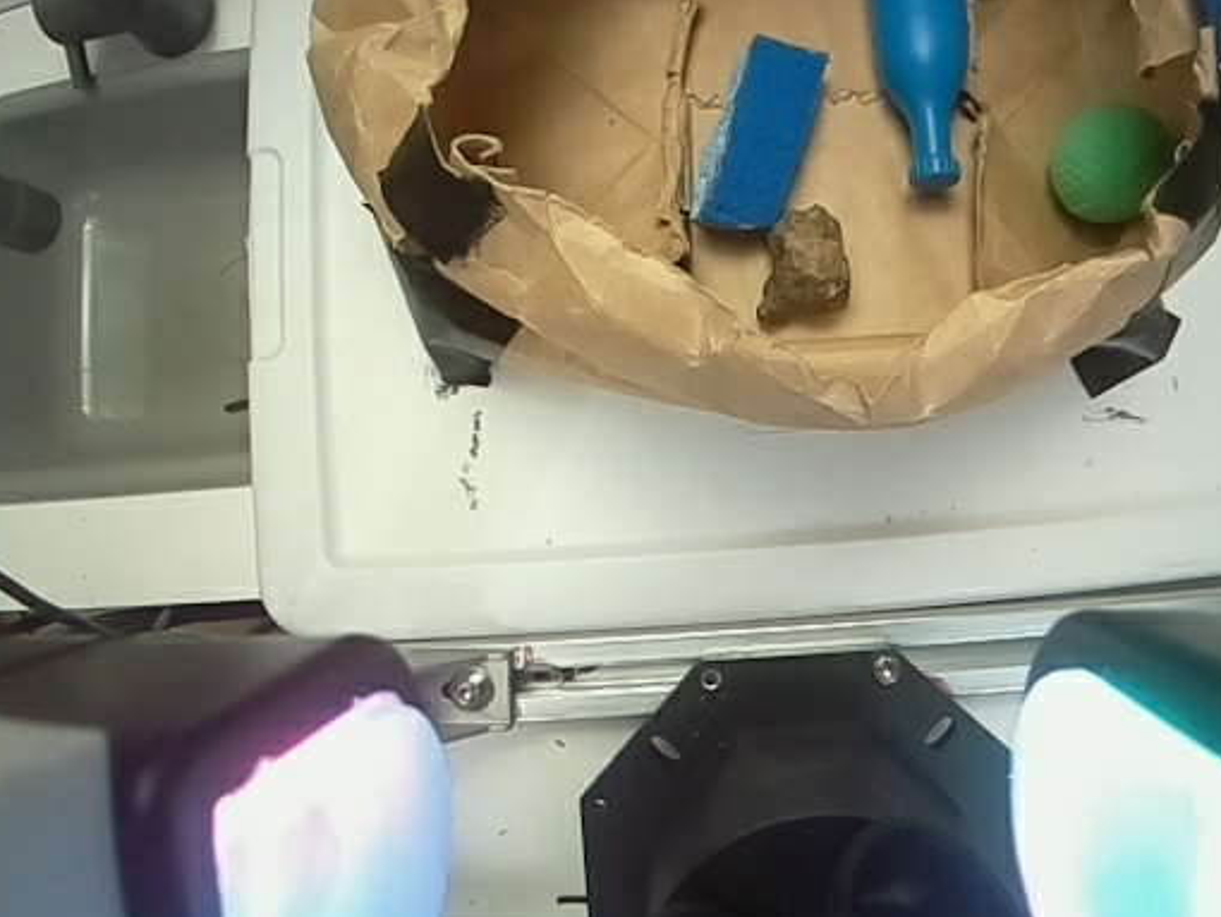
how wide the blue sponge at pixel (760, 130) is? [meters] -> Roughly 0.030 meters
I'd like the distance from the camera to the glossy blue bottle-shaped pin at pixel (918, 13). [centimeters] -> Roughly 26.5 centimeters
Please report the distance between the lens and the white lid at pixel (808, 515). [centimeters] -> Roughly 28.3 centimeters
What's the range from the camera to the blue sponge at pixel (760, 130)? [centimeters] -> Roughly 26.6 centimeters
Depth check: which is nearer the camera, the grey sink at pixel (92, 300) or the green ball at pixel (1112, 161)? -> The green ball
